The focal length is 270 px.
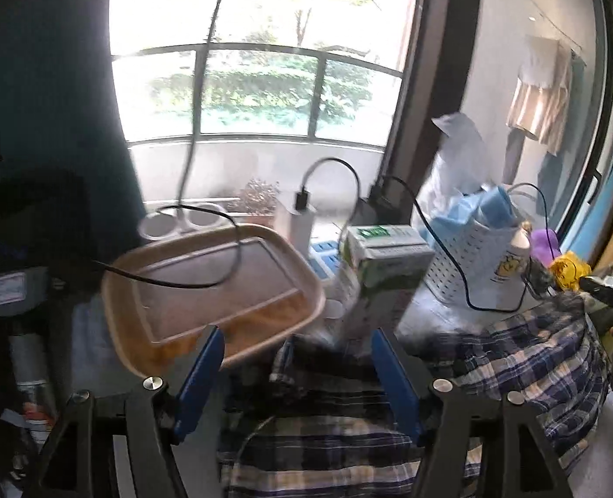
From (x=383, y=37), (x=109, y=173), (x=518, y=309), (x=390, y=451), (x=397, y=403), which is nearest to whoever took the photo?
(x=397, y=403)

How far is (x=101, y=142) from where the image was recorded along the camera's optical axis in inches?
6.02

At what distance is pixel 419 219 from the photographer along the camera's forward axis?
318mm

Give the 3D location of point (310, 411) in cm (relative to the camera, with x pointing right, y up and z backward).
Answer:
(0.4, -11.9, -17.1)

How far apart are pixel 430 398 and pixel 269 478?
136 millimetres

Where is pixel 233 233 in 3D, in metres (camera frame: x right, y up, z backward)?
(-0.064, 0.014, -0.233)

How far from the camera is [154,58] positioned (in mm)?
1103

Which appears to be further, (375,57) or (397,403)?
(375,57)

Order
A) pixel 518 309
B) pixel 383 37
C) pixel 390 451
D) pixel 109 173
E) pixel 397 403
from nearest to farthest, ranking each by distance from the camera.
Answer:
pixel 397 403, pixel 390 451, pixel 109 173, pixel 518 309, pixel 383 37

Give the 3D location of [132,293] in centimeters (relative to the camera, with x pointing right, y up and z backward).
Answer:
(-12.3, -3.0, -16.0)

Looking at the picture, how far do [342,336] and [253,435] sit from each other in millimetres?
124

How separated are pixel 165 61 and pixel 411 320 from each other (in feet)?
5.77

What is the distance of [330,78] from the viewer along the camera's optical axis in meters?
1.53

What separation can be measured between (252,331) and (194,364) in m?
0.09

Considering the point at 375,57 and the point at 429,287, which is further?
the point at 375,57

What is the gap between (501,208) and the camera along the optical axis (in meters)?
0.23

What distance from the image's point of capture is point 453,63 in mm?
257

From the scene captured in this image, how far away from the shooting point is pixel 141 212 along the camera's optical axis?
21.7cm

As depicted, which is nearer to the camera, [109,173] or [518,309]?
[109,173]

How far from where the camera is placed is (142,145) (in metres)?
1.37

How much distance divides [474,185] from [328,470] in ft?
1.15

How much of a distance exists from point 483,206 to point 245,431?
301 millimetres

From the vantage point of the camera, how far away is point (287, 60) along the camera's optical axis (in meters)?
1.38
